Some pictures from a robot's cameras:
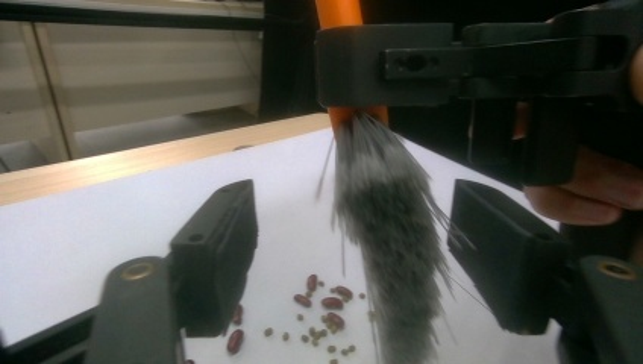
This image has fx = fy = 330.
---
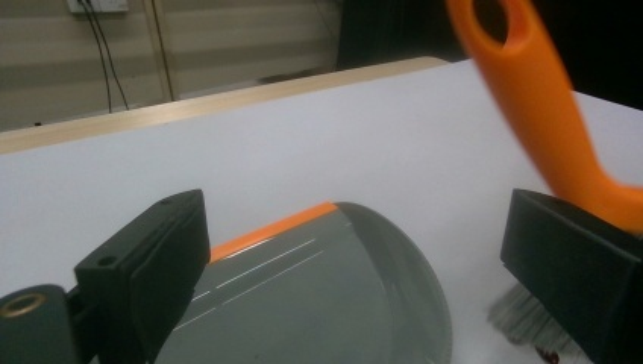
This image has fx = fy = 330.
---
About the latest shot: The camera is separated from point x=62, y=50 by 42 inches.
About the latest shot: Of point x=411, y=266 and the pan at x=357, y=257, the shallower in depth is point x=411, y=266.
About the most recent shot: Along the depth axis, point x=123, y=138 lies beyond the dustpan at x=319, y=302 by 5 inches.
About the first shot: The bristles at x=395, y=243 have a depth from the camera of 4 inches.
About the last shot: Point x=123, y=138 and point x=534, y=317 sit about 14 inches from each other.
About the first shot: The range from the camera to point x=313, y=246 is 12 inches.
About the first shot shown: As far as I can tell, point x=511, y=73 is 3 inches from the camera.
